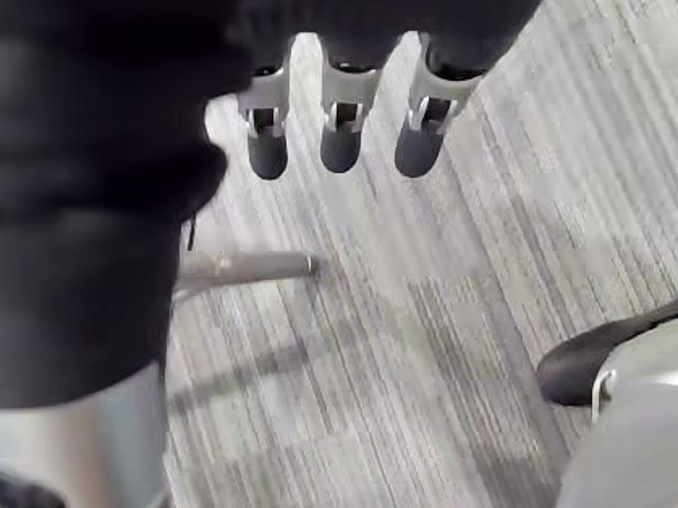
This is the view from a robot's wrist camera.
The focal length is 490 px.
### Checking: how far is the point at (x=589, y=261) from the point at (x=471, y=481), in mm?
I'd say 282 mm.

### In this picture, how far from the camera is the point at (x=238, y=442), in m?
The depth is 0.687 m.

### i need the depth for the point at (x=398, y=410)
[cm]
I'd estimate 62.2 cm.

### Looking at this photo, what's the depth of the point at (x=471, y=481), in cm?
About 59.5 cm from the camera.

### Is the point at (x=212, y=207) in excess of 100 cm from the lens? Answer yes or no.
no

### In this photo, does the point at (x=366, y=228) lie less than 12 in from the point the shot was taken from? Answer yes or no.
no

